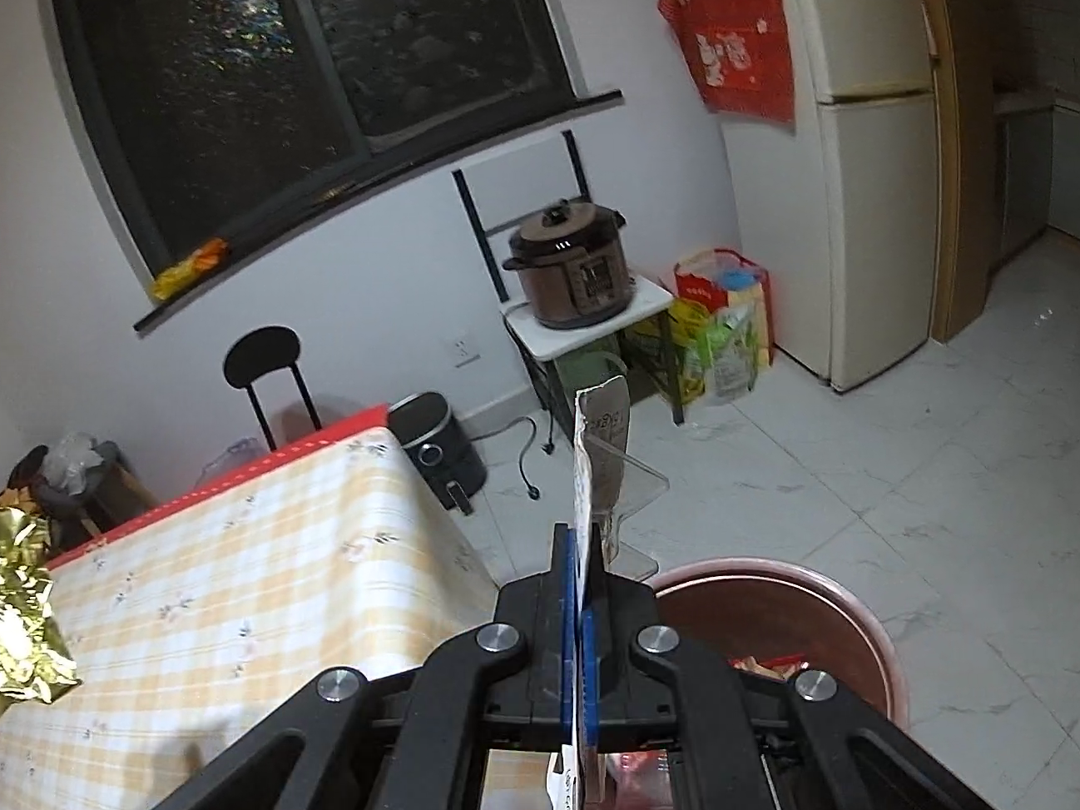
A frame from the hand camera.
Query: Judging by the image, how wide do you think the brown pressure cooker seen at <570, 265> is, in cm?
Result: 27.1 cm.
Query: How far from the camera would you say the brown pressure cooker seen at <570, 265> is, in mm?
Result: 1135 mm.
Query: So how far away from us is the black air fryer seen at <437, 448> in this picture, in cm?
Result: 140.6 cm.
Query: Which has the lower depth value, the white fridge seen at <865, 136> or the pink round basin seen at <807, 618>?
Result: The pink round basin.
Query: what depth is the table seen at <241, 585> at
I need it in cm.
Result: 45.9 cm.
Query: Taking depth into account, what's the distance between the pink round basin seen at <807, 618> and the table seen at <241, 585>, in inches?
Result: 22.3 in.
